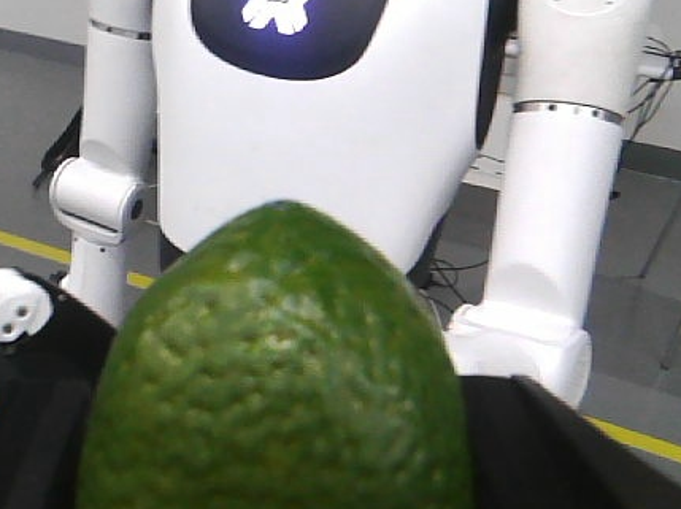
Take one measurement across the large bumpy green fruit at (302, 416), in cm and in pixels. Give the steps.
True size ≈ 4.7 cm
Edge pixels: (91, 416), (462, 416)
Apparent size = 462 - 91 = 371 px
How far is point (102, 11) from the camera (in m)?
0.785
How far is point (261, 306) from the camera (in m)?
0.093
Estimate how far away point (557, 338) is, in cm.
58.8
